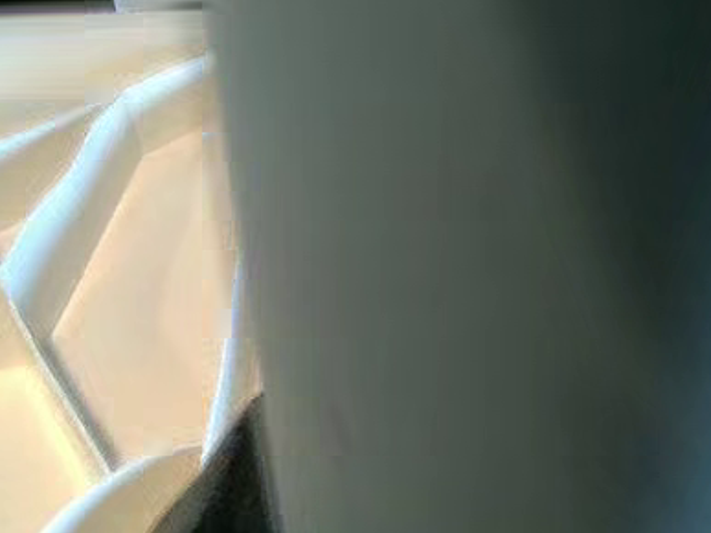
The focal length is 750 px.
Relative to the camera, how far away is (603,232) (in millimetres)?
44

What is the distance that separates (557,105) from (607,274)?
0.036 feet

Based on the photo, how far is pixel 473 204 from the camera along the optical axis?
4.6 centimetres

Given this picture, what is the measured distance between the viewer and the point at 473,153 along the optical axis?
0.045m

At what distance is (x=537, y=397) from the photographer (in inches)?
1.90

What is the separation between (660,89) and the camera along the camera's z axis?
4.1 centimetres

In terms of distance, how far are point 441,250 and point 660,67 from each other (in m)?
0.017

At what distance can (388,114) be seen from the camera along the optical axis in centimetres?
4.7

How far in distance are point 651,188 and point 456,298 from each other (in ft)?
0.047

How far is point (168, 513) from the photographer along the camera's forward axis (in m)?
0.070

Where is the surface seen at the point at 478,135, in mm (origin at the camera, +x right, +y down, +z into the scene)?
(8, -8, 45)

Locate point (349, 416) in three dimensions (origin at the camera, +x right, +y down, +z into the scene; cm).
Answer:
(0.0, 1.1, 5.6)

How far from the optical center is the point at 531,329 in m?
0.047

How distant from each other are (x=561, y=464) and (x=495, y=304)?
1.3 centimetres

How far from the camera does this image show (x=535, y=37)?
0.137ft

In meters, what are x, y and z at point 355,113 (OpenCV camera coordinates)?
(0.000, -0.010, 0.048)
